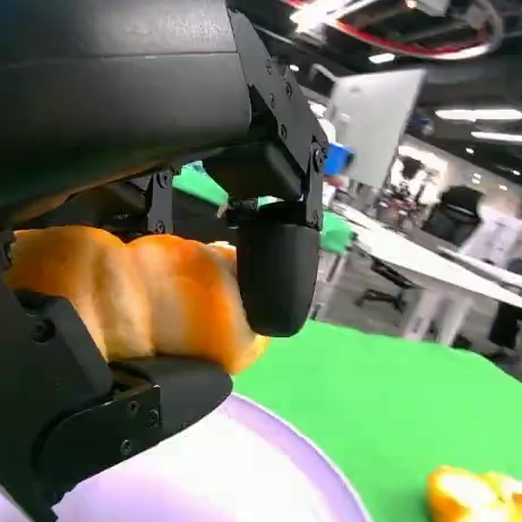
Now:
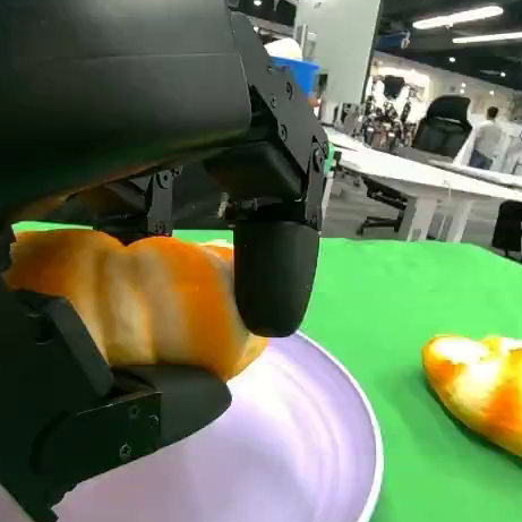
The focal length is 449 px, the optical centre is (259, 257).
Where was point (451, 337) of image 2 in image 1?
[456, 471]
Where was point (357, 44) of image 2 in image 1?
[386, 130]
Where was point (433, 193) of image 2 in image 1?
[438, 285]
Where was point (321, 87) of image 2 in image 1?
[346, 166]
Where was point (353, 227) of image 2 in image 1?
[353, 296]
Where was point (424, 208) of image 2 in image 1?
[428, 300]
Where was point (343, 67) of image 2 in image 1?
[370, 149]
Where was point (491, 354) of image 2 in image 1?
[496, 500]
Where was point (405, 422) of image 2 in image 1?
out of view
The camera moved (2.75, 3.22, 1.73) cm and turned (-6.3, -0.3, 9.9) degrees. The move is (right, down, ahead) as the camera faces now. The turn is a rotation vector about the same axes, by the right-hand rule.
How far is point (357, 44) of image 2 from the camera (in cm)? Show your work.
Same point in image 1: (386, 130)
Lens distortion: small
Without the rotation = (386, 130) rotated by (6.3, 0.3, -9.9) degrees = (365, 53)
Shift in y = 53 - 44 = 9 px, too small to triangulate
Depth by eye: about 129.8 cm
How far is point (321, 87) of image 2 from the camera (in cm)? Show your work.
Same point in image 1: (346, 166)
Lens distortion: small
Without the rotation = (346, 166) rotated by (6.3, 0.3, -9.9) degrees = (329, 99)
Shift in y = 99 - 87 = 12 px
Pixels from centre = 99 - 257 = -158 px
Depth = (focal length * move down - pixels from centre * move ahead) / shift = (449 * 3.22 - (-158) * 1.73) / 12 = (1445.78 - (-273.34)) / 12 = 1719.12 / 12 = 143.3 cm
